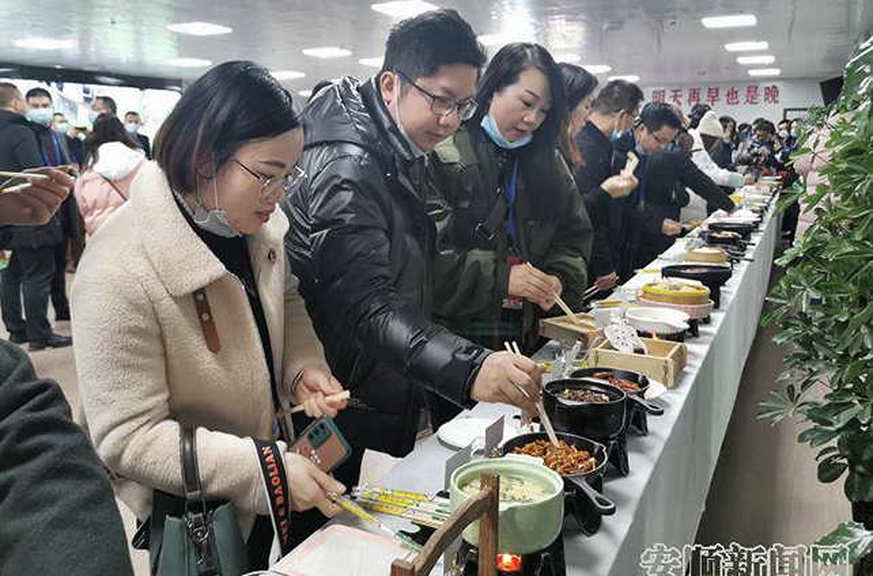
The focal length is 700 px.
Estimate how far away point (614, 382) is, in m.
1.563
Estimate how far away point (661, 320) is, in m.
2.051
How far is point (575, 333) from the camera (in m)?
2.027
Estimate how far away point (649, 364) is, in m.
1.750
